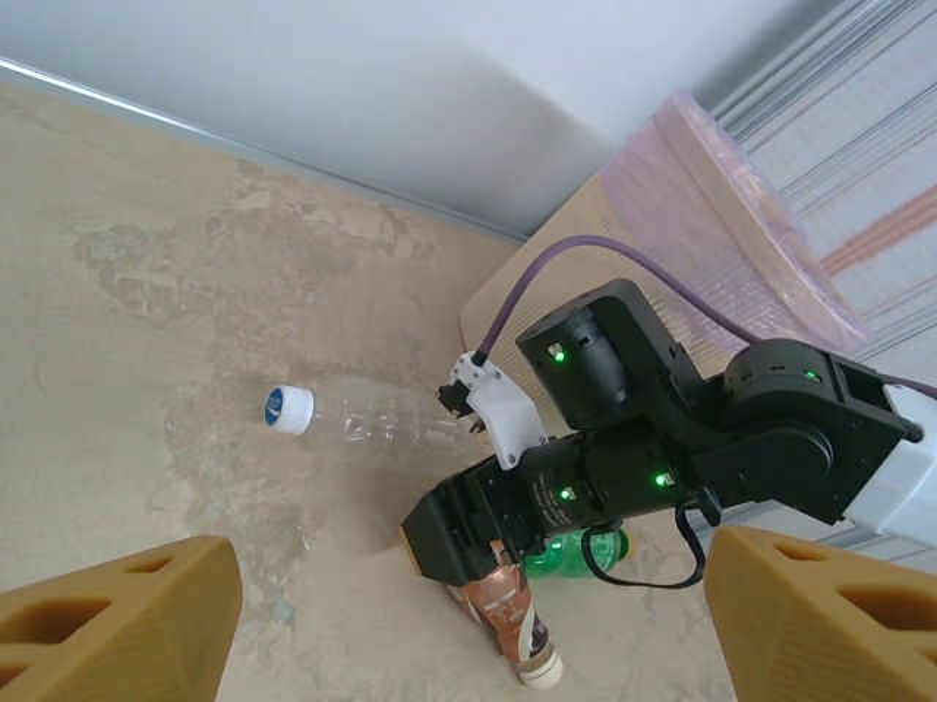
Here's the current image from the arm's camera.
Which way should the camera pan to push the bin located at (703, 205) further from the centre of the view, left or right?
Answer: left
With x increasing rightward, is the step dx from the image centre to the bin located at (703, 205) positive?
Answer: yes
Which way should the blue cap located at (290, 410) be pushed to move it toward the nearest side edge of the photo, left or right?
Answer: left
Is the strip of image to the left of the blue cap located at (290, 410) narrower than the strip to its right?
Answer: yes
